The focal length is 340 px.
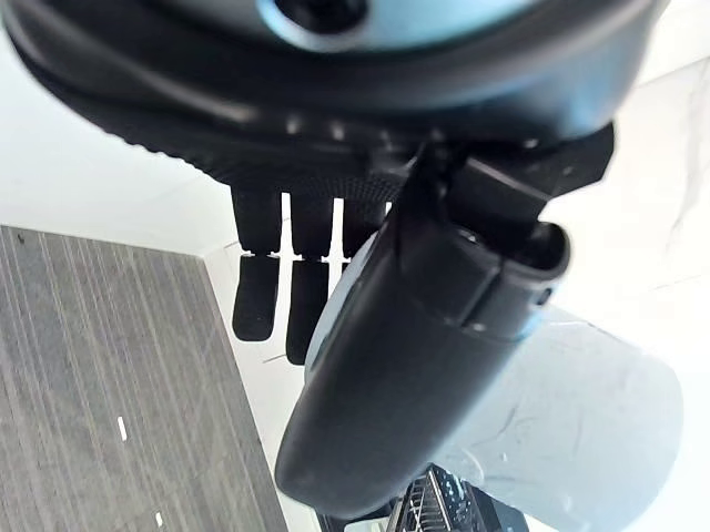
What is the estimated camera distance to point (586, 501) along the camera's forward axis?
109mm

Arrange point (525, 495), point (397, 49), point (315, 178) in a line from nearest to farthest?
point (397, 49), point (315, 178), point (525, 495)

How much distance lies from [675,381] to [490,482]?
6.9 cm

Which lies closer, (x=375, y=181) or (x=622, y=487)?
(x=375, y=181)

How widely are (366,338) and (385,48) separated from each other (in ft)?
0.148

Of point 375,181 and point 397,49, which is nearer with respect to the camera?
point 397,49

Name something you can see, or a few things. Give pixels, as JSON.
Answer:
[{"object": "cup", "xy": [588, 433]}]

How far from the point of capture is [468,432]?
0.102 metres

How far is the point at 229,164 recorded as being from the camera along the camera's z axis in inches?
2.49

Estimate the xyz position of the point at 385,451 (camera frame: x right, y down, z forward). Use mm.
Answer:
(3, 37, 72)

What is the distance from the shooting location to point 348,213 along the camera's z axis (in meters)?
0.124

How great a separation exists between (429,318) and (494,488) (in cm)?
7.8

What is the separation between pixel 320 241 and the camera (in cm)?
14.3

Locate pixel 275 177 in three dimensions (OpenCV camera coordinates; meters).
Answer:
(-0.021, -0.022, 0.074)

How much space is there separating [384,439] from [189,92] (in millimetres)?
70

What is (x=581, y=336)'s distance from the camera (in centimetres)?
10.3

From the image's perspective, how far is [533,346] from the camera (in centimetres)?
10.3

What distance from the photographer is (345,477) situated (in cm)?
7.7
